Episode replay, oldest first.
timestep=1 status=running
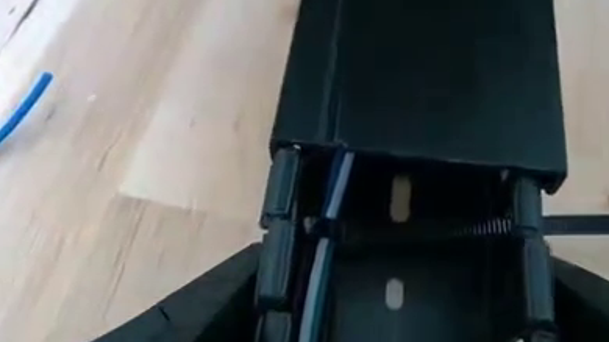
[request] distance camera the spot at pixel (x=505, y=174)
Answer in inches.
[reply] around 3.3 inches
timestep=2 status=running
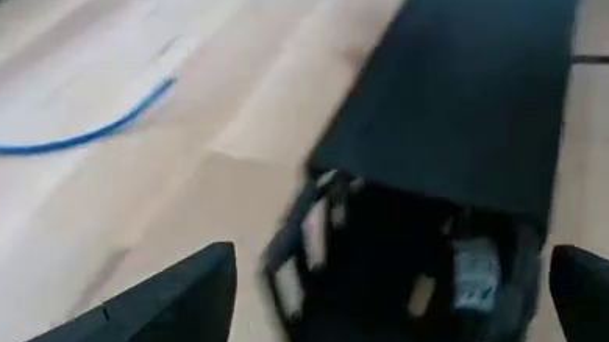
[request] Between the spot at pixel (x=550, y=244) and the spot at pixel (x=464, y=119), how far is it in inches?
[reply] around 2.2 inches
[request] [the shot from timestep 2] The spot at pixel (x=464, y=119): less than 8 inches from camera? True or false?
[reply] true
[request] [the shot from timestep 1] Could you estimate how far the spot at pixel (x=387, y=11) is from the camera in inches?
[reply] around 3.9 inches
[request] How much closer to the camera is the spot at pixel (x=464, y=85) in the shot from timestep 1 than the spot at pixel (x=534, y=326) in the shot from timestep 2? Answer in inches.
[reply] 1.8 inches
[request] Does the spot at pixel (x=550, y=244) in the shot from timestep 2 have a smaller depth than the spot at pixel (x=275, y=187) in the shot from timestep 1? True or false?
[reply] false
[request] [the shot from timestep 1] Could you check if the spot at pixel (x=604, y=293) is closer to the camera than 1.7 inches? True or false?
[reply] false
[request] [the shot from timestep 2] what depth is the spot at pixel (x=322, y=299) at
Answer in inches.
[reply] around 5.7 inches
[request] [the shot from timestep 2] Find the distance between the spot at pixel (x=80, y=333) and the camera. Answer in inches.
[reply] around 2.7 inches
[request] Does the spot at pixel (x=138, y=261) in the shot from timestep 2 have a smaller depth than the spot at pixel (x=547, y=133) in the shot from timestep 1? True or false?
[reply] false
